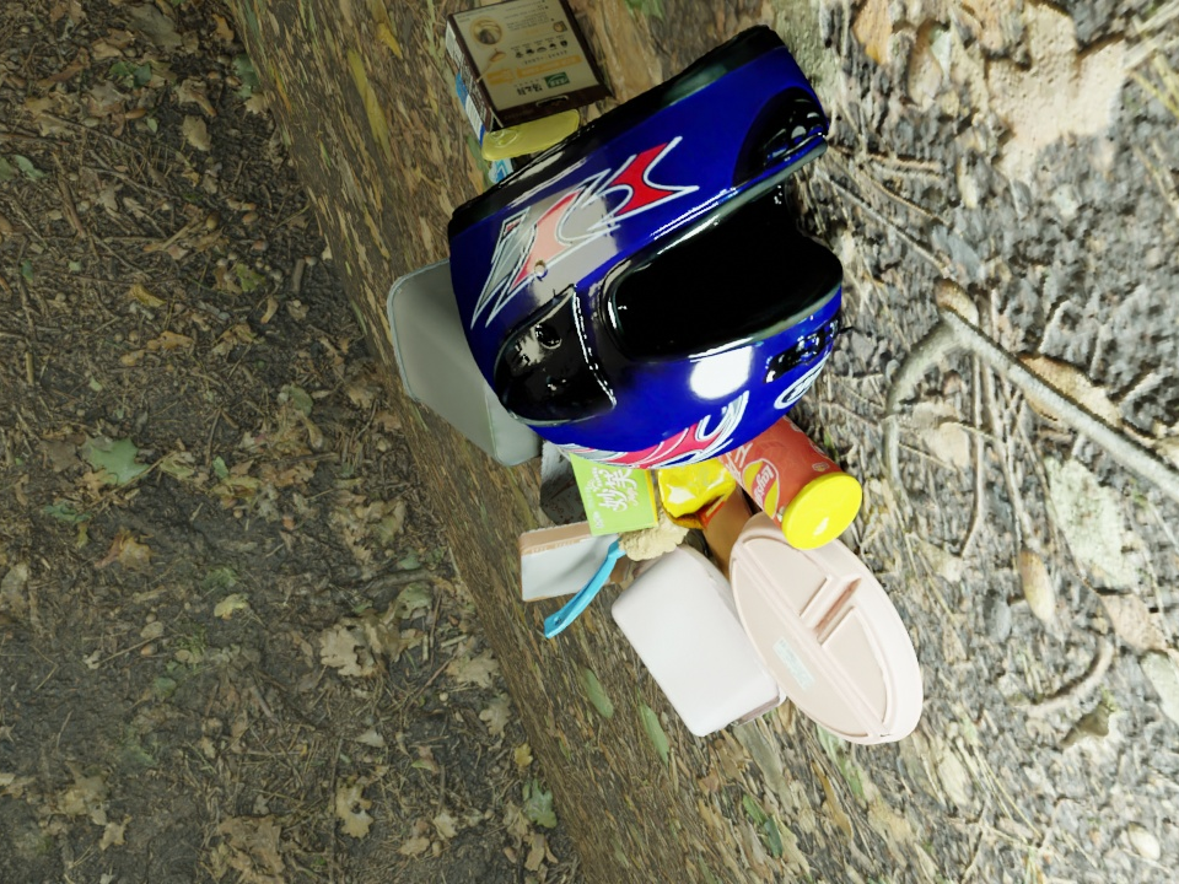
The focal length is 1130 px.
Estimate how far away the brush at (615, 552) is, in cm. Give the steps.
Edges: (543, 632), (685, 526)
Actual span parallel to the image plane ≈ 19.0 cm
Apparent span = sqrt((685 - 543)^2 + (632 - 526)^2) = 177 px
Distance = focal length * actual span / apparent span = 1130 * 19.0 / 177 = 121.3 cm
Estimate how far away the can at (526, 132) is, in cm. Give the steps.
Edges: (455, 86), (580, 126)
Actual span parallel to the image plane ≈ 13.0 cm
Apparent span = sqrt((580 - 455)^2 + (126 - 86)^2) = 131 px
Distance = focal length * actual span / apparent span = 1130 * 13.0 / 131 = 112.1 cm
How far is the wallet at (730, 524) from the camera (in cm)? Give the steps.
Edges: (743, 490), (713, 559)
Actual span parallel to the image plane ≈ 7.3 cm
Apparent span = sqrt((743 - 713)^2 + (559 - 490)^2) = 75 px
Distance = focal length * actual span / apparent span = 1130 * 7.3 / 75 = 110.0 cm
